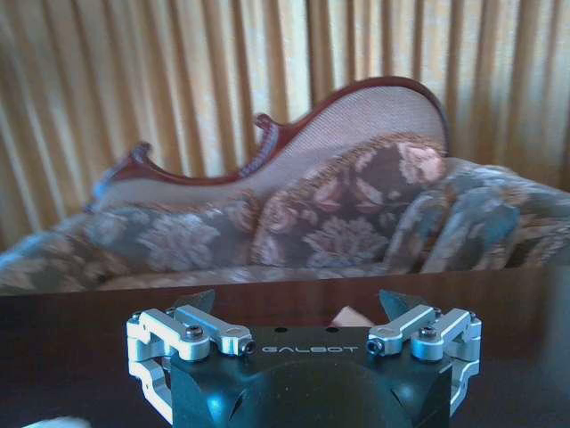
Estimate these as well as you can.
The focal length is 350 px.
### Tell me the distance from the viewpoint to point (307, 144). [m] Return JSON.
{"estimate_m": 1.517}

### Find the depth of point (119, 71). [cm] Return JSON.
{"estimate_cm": 198.8}

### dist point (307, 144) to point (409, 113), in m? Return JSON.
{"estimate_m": 0.438}

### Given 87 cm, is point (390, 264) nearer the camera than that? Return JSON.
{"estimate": false}

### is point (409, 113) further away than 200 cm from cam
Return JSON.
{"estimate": false}

